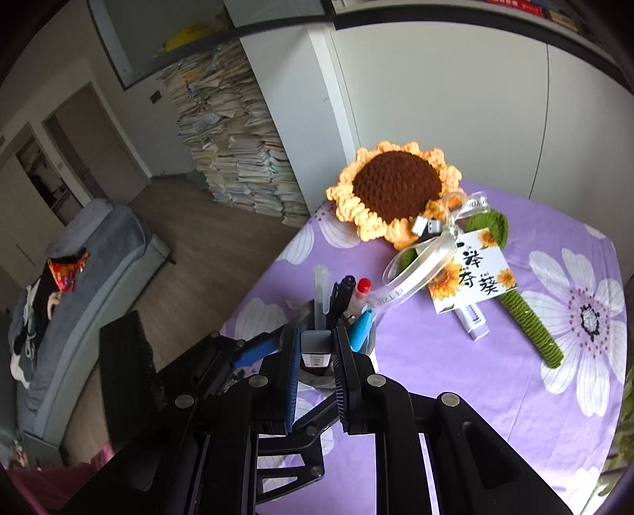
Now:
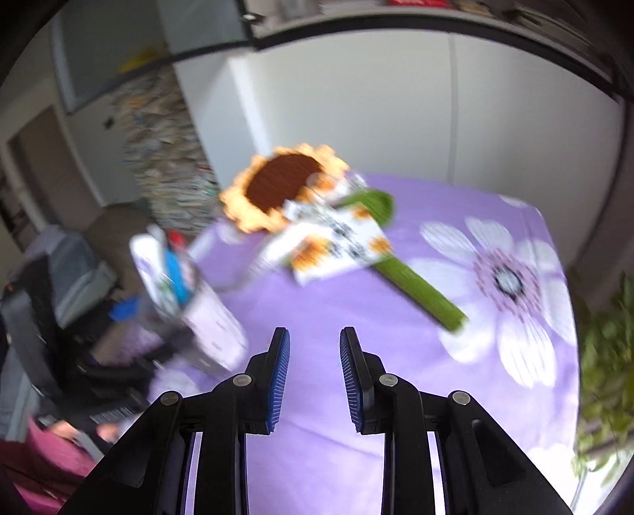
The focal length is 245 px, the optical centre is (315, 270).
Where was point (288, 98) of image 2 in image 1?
[375, 82]
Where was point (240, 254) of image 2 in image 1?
[353, 261]
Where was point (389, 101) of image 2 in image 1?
[484, 102]
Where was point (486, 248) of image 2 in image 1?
[576, 283]
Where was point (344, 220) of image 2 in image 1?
[472, 244]
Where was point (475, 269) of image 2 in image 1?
[568, 305]
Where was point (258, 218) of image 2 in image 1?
[377, 225]
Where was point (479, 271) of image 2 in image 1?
[571, 308]
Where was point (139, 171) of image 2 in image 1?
[194, 145]
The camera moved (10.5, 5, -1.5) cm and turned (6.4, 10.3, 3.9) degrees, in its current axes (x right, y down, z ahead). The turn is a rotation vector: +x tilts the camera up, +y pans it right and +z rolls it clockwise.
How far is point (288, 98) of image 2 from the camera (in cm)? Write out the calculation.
Same point in image 1: (375, 82)
Lens distortion: too large to triangulate
Depth by eye ≈ 55.4 cm
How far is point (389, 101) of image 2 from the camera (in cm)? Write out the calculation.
Same point in image 1: (484, 102)
Lens distortion: too large to triangulate
Depth by eye ≈ 47.0 cm
